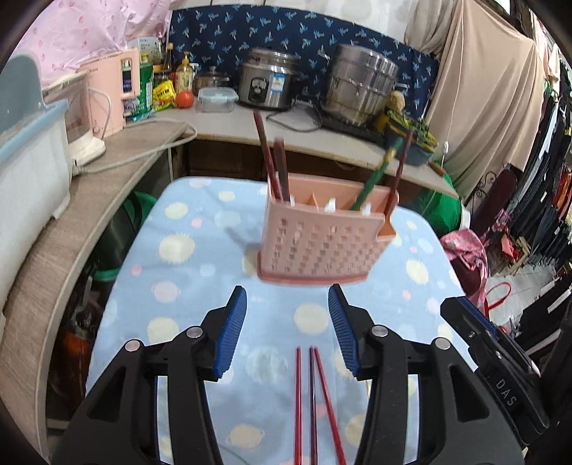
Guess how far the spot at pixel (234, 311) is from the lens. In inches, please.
3.9
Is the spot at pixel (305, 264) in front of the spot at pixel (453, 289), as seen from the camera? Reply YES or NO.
YES
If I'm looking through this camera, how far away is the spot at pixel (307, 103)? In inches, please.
41.7
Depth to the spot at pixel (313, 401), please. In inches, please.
8.2
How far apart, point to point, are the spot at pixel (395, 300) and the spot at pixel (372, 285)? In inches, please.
2.0
